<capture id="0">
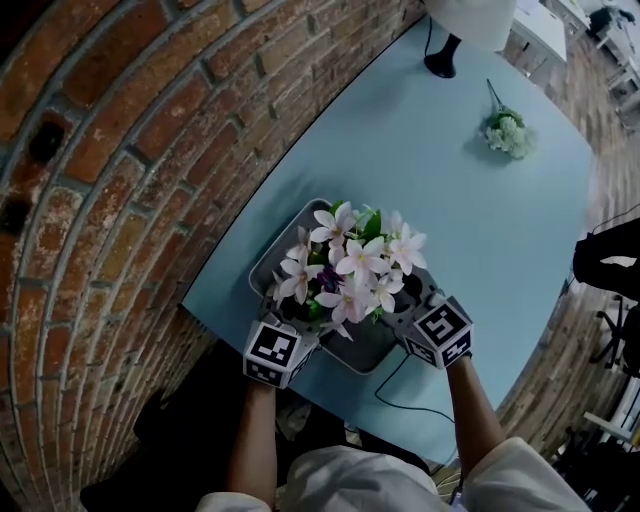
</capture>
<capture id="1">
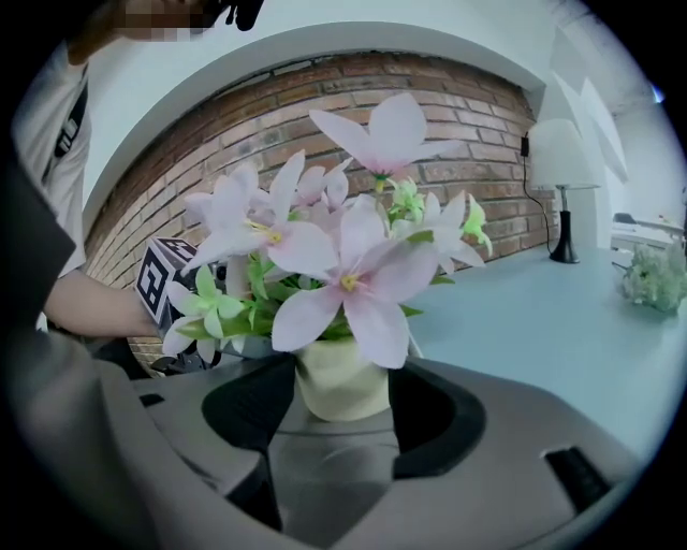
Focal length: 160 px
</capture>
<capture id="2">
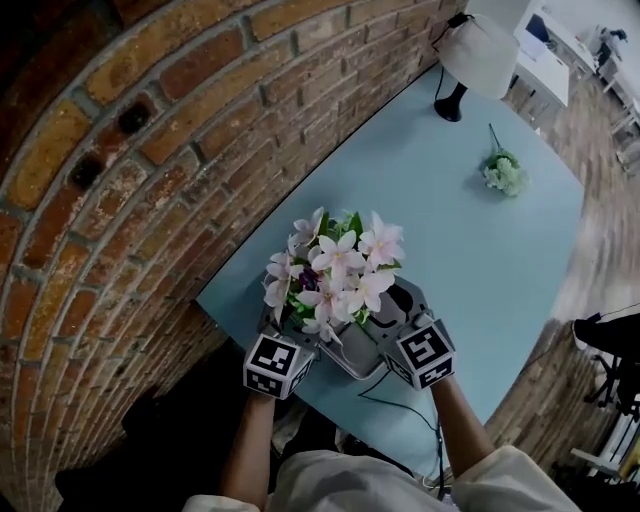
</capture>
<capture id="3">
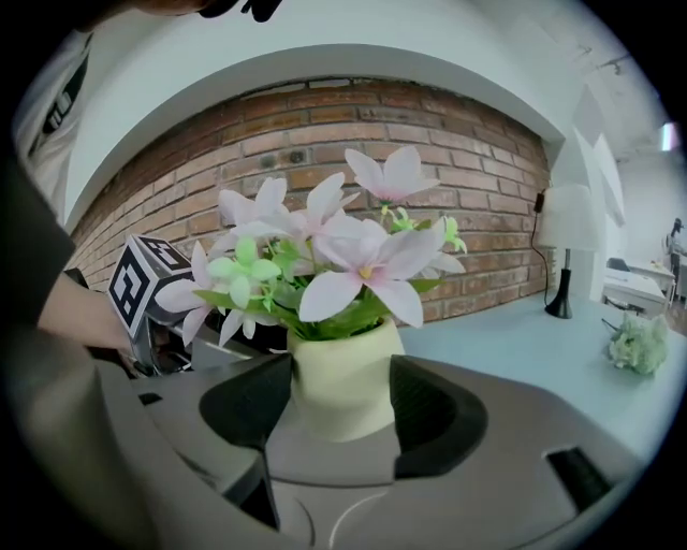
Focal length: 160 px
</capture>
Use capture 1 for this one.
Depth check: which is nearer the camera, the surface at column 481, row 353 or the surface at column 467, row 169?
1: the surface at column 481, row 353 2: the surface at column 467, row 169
1
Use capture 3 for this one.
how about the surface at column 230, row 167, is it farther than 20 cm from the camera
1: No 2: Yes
2
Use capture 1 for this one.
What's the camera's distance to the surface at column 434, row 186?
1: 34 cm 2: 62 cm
1
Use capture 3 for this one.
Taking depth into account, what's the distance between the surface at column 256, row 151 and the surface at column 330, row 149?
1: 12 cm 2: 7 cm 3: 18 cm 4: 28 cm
3
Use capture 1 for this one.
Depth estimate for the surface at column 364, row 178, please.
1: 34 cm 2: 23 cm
1
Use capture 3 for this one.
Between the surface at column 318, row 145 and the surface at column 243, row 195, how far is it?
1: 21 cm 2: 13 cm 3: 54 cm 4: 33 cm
1
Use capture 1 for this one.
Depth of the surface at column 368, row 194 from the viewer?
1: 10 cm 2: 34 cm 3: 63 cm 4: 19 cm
2
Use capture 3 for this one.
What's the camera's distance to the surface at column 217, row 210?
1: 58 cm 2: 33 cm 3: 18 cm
2
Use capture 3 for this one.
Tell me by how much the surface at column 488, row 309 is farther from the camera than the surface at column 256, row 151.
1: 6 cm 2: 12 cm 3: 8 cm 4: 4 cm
3
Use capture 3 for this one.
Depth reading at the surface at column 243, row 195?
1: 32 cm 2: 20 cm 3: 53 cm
1
